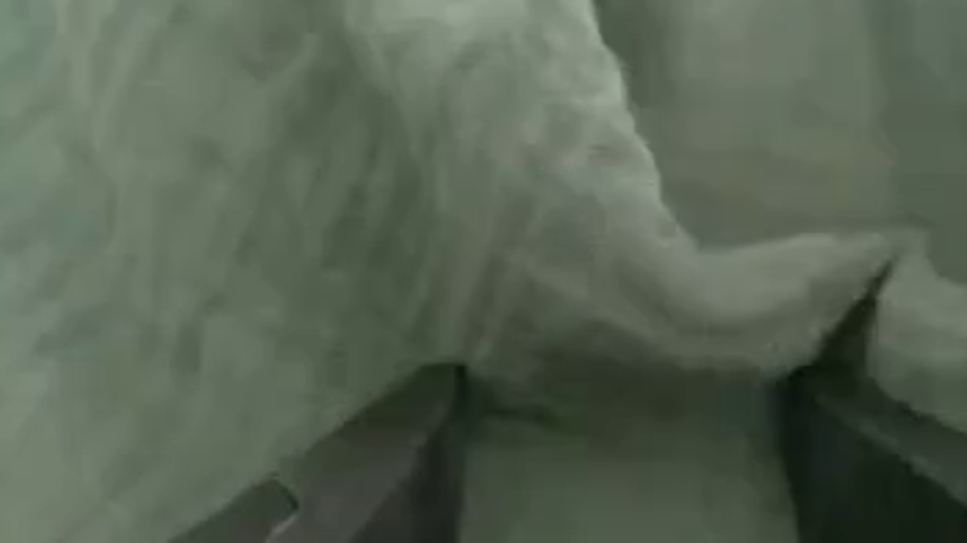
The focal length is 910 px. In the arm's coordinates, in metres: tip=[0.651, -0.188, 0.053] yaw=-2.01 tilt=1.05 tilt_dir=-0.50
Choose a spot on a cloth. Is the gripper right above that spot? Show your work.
Cloth: pixel (627, 361)
Spot straight below the gripper: (627, 420)
Error right in the image ≈ -0.003 m
Error up in the image ≈ -0.001 m
Image right, in the arm's axes = (cos(yaw), sin(yaw)) = (cos(-2.01), sin(-2.01)) = (-0.425, -0.905)
Image up, in the arm's axes = (-sin(yaw), cos(yaw)) = (0.905, -0.425)
Move = error right × image right + error up × image up = -0.003 × (-0.425, -0.905) + (-0.001) × (0.905, -0.425) = (0.000, 0.003) m
Goal = tip + move = (0.651, -0.188) + (0.000, 0.003) = (0.651, -0.185) m
Length of the move = √(0.000² + 0.003²) = 0.003 m
Lined up (within 0.02 m)? 0.003 < 0.02, so yes
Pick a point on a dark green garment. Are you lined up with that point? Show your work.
Dark green garment: pixel (572, 101)
Spot straight below the gripper: (627, 420)
Error right in the image ≈ -0.011 m
Error up in the image ≈ 0.015 m
Image right, in the arm's axes = (cos(yaw), sin(yaw)) = (cos(-2.01), sin(-2.01)) = (-0.425, -0.905)
Image up, in the arm's axes = (-sin(yaw), cos(yaw)) = (0.905, -0.425)
Move = error right × image right + error up × image up = -0.011 × (-0.425, -0.905) + 0.015 × (0.905, -0.425) = (0.018, 0.004) m
Goal = tip + move = (0.651, -0.188) + (0.018, 0.004) = (0.669, -0.184) m
Length of the move = √(0.018² + 0.004²) = 0.018 m
Lined up (within 0.02 m)? 0.018 < 0.02, so yes
